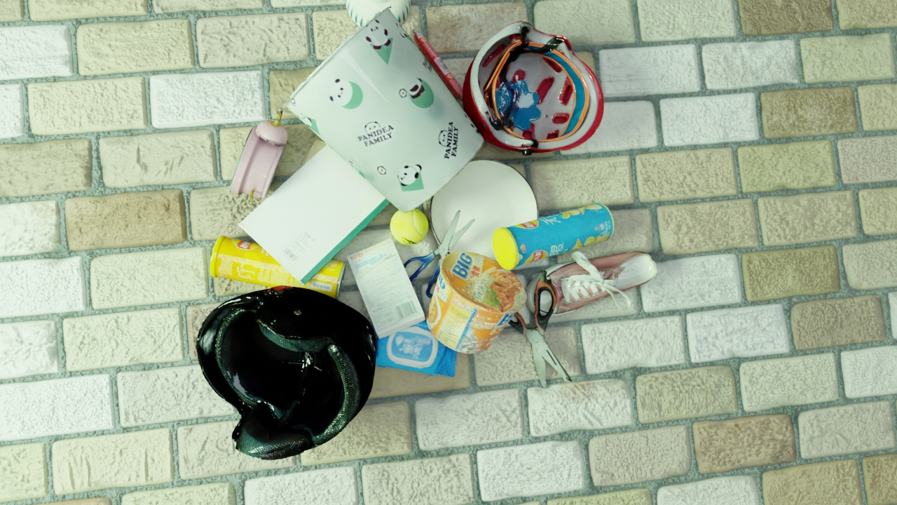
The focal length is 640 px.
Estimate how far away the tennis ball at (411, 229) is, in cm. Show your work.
Opposite edges: (389, 226), (429, 226)
Actual span parallel to the image plane ≈ 6.8 cm
Span in the image = 429 - 389 = 40 px
Depth = focal length · actual span / span in the image = 640 · 6.8 / 40 = 108.8 cm
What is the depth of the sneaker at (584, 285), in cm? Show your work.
Opposite edges: (527, 290), (657, 272)
Actual span parallel to the image plane ≈ 22.8 cm
Span in the image = √((657 - 527)² + (290 - 272)²) = 131 px
Depth = focal length · actual span / span in the image = 640 · 22.8 / 131 = 111.4 cm
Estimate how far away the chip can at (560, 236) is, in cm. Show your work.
Opposite edges: (493, 252), (613, 221)
Actual span parallel to the image plane ≈ 21.2 cm
Span in the image = √((613 - 493)² + (252 - 221)²) = 124 px
Depth = focal length · actual span / span in the image = 640 · 21.2 / 124 = 109.4 cm
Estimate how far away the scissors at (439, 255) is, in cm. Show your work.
Opposite edges: (474, 219), (428, 297)
Actual span parallel to the image plane ≈ 15.5 cm
Span in the image = √((474 - 428)² + (297 - 219)²) = 91 px
Depth = focal length · actual span / span in the image = 640 · 15.5 / 91 = 109.0 cm
